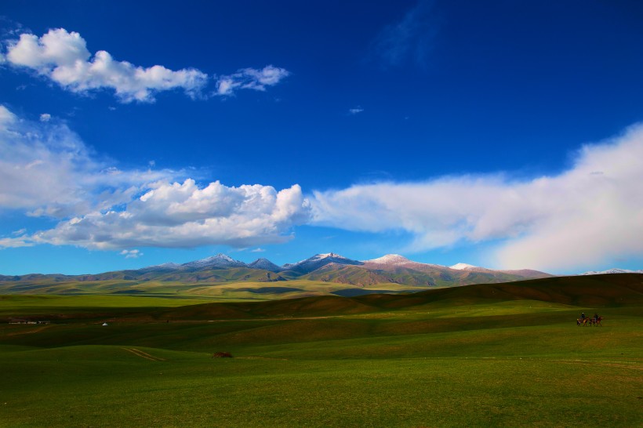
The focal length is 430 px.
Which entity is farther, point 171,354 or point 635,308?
point 635,308

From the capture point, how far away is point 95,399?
944 inches

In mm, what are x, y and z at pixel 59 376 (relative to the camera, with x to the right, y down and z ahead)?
(-20784, 12893, 33719)

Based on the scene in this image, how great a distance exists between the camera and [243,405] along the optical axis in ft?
66.5

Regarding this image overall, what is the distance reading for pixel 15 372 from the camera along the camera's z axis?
1351 inches

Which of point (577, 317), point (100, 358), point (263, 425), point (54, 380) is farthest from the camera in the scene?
point (577, 317)

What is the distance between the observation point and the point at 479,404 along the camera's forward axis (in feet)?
61.5

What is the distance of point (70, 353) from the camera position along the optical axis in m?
46.3

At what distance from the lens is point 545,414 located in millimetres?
17203

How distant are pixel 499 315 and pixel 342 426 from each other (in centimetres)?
6725

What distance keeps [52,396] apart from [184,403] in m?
10.3

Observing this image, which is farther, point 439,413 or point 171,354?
point 171,354

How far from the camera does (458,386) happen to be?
23.0 m

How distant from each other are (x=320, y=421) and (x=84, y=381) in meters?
23.8

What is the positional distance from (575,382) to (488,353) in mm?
17906

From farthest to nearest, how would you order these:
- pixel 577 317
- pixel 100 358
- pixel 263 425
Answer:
pixel 577 317 → pixel 100 358 → pixel 263 425

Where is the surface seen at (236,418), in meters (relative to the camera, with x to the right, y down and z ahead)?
(-3.59, 8.61, 17.94)

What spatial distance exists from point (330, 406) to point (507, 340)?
113 ft

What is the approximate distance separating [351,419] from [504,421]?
19.3ft

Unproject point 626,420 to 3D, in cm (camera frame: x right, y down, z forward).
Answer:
(1172, 795, 1638)

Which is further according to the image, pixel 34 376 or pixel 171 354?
pixel 171 354

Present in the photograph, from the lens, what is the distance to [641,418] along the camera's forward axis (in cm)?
1661

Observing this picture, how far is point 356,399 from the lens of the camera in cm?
2056
